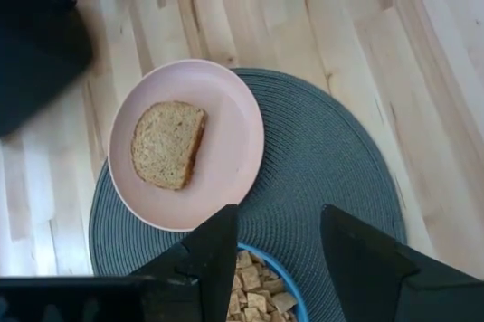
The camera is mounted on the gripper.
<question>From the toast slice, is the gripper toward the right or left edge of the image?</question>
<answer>right</answer>
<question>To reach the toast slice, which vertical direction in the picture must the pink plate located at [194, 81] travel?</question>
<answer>down</answer>
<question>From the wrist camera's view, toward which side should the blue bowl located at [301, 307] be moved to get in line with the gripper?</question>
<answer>left</answer>
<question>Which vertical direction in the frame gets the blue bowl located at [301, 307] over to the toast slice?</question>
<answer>up</answer>
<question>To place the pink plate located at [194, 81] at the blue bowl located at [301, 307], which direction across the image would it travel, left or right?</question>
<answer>right</answer>
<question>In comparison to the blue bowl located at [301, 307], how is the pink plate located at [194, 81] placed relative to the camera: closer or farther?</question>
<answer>farther</answer>
